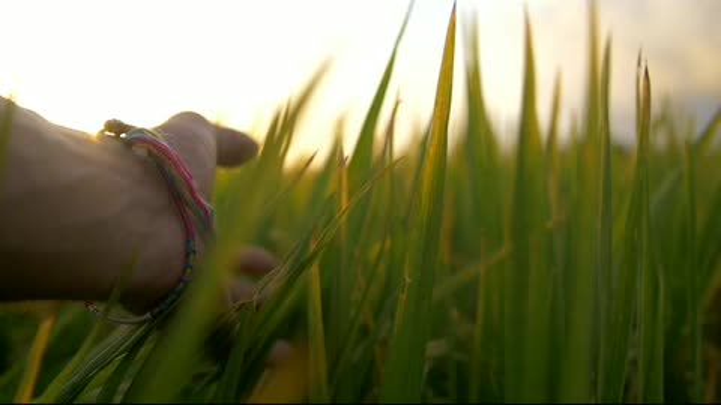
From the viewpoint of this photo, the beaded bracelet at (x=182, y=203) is 42 cm away.
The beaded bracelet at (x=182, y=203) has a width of 6 cm.
